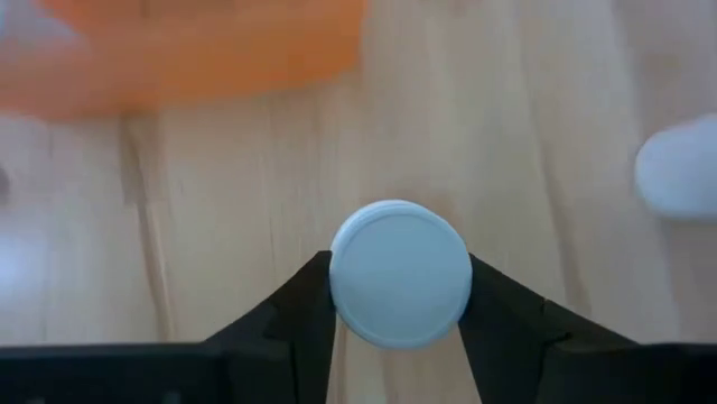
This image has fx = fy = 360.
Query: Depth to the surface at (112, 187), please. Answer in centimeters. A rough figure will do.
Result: Somewhere near 18 centimeters.
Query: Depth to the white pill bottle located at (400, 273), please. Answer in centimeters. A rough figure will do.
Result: Somewhere near 9 centimeters.
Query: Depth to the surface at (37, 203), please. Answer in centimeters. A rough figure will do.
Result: Somewhere near 18 centimeters.
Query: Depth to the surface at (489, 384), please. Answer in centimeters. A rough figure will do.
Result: Somewhere near 8 centimeters.
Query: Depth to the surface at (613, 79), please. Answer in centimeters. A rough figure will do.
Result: Somewhere near 17 centimeters.
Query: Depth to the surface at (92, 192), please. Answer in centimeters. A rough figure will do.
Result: Somewhere near 18 centimeters.
